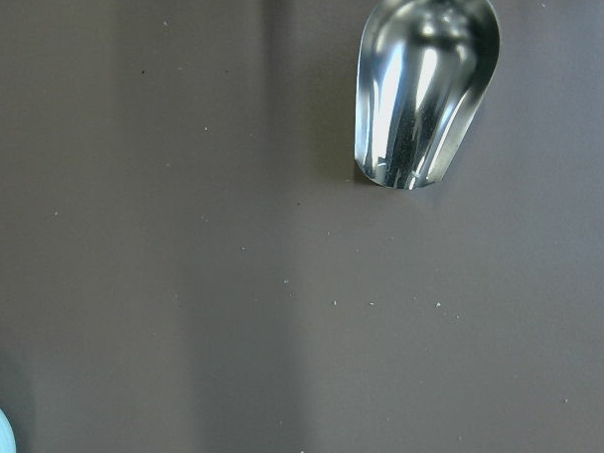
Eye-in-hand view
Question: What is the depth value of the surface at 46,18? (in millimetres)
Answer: Approx. 383 millimetres.

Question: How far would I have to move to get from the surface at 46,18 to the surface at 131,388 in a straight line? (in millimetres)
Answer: Approx. 315 millimetres.

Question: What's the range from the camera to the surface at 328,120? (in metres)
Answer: Approx. 0.365 metres.

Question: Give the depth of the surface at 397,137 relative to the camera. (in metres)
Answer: Approx. 0.343 metres.

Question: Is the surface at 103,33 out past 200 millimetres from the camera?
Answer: Yes.

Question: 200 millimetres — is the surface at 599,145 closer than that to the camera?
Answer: No.

